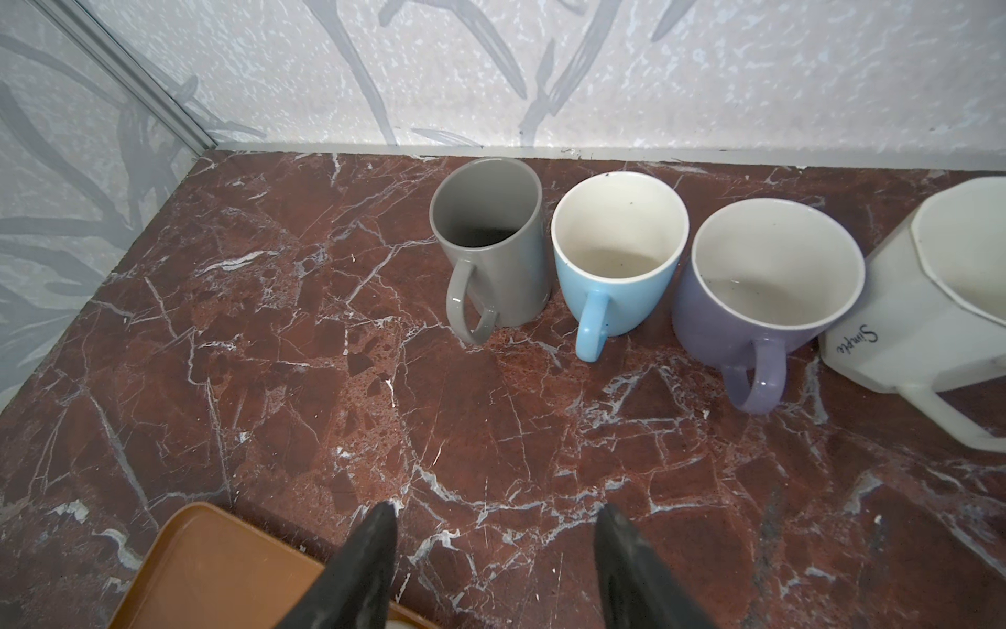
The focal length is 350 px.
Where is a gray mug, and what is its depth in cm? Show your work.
Location: (487, 226)
Opposite edges: (477, 160), (508, 327)
Size in pixels = √((508 − 477)² + (327 − 160)²) = 170 px
True size ≈ 13.1 cm
Depth = focal length × true size / size in pixels = 350 × 13.1 / 170 = 27.0 cm
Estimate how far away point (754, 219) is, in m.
0.23
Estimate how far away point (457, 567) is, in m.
0.26
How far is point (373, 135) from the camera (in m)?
0.52
